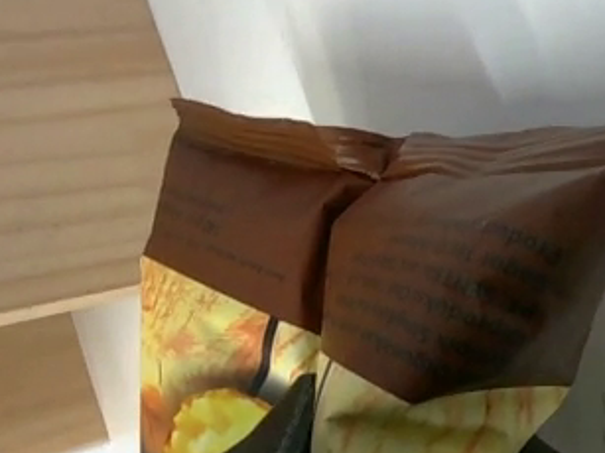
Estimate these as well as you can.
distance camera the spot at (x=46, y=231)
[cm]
Around 30.9 centimeters.
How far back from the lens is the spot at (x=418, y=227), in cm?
Around 10.1 centimeters.
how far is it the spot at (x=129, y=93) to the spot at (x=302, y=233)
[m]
Around 0.237 meters.
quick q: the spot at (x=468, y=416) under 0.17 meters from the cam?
Yes.
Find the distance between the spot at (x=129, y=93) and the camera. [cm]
Around 35.1 centimeters.
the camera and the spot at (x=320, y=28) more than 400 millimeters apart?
No.
